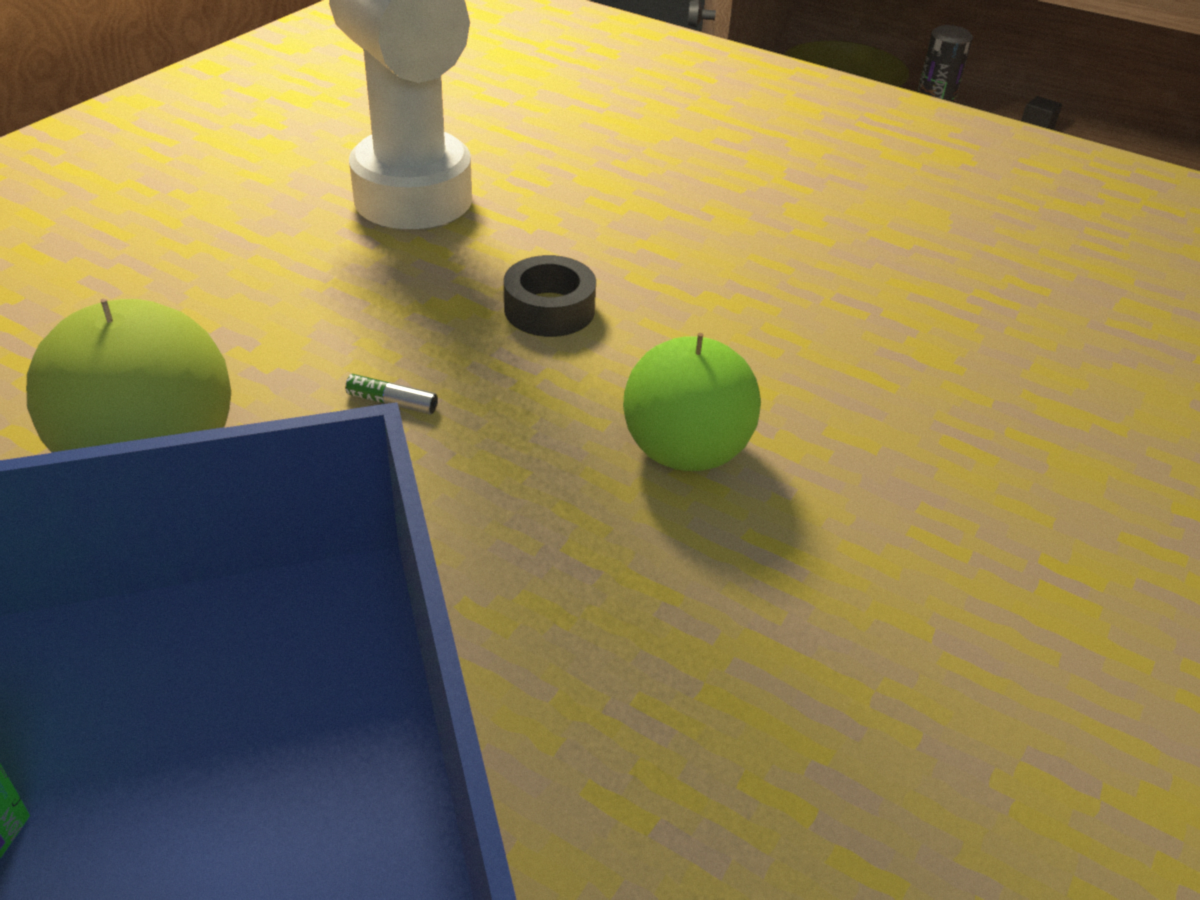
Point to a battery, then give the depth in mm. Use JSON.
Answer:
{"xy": [391, 393], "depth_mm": 531}

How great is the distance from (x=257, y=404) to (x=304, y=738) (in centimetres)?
19.5

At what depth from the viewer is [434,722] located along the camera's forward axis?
404 millimetres

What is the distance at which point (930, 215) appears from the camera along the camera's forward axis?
27.37 inches

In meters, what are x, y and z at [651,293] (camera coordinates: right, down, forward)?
(0.028, -0.087, 0.618)

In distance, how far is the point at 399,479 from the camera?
393 millimetres

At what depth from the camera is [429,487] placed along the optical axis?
0.498 metres

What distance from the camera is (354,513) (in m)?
0.448

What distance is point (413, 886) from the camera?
35.8 cm

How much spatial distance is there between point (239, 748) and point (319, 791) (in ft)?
0.114

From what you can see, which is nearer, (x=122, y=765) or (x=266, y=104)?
(x=122, y=765)

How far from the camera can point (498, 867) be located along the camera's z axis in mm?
288

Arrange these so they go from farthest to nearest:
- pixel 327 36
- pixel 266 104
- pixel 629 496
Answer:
1. pixel 327 36
2. pixel 266 104
3. pixel 629 496

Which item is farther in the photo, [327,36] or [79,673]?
[327,36]

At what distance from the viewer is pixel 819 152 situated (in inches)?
29.58

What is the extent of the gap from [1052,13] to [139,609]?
1546 mm

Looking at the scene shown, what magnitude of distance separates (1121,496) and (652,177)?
13.74 inches

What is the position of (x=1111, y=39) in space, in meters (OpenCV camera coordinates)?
(0.709, -0.569, 1.550)
